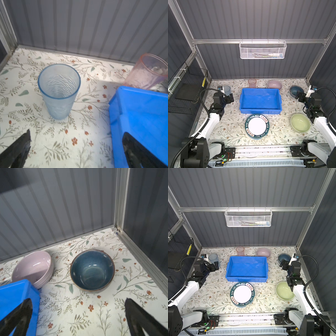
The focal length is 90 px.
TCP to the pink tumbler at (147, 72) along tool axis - 6.9 inches
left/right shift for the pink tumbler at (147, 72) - 7.8 inches to the right
